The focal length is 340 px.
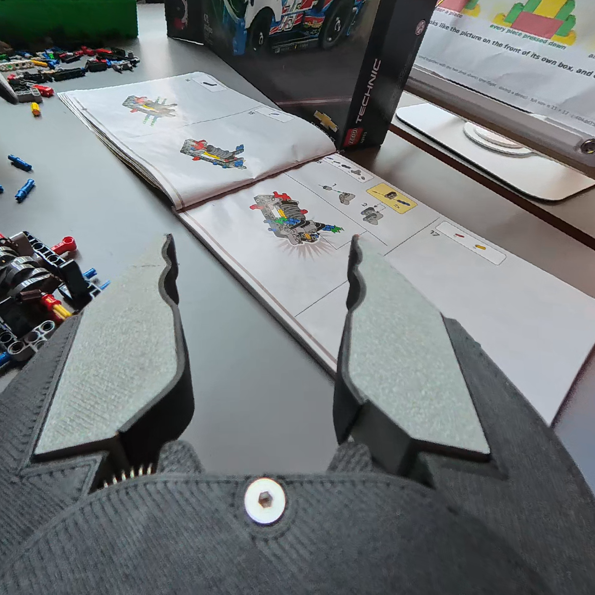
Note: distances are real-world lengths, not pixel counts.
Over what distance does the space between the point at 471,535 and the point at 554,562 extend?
13 millimetres

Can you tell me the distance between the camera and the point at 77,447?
5.9 cm

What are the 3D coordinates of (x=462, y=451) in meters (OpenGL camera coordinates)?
(0.028, -0.027, -0.067)

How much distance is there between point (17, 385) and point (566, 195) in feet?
1.556

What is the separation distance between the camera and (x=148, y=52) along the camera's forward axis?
1.536 ft

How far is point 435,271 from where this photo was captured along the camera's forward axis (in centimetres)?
26.6

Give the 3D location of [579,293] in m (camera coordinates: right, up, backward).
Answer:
(0.204, 0.006, -0.275)

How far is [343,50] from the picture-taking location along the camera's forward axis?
0.307 m

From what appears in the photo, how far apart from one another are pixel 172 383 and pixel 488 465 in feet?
0.198

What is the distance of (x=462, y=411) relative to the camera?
73 millimetres

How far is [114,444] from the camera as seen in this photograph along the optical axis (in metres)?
0.060

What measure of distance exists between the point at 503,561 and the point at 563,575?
1.0 cm

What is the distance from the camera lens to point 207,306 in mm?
214

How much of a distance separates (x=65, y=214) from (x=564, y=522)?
0.987 ft

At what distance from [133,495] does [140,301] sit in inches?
2.10

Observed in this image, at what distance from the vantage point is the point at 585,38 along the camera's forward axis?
0.289m

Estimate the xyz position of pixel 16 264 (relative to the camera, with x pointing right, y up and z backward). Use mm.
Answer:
(-155, 19, -169)

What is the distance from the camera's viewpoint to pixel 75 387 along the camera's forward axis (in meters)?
0.068
